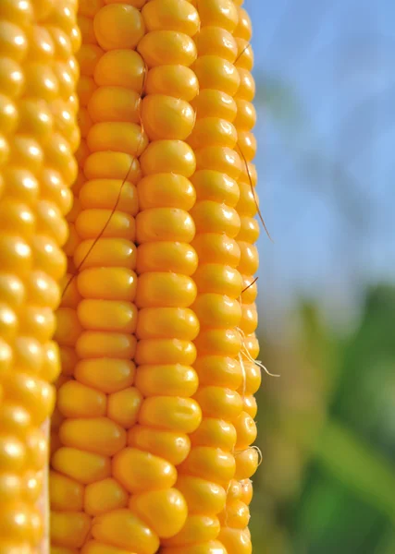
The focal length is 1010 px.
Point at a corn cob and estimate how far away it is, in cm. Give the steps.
Pixel: (249, 307)
Opposite edges: (241, 550), (245, 15)
Apparent size = √((245 − 241)² + (550 − 15)²) = 535 px
Actual size ≈ 8.7 cm
Distance from the camera = focal length × actual size ÷ apparent size = 1010 × 8.7 ÷ 535 = 16.4 cm
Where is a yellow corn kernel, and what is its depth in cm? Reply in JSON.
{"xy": [93, 435], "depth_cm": 14.3}
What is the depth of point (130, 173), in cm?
15.2
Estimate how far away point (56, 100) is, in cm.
14.3
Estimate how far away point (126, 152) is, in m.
0.152
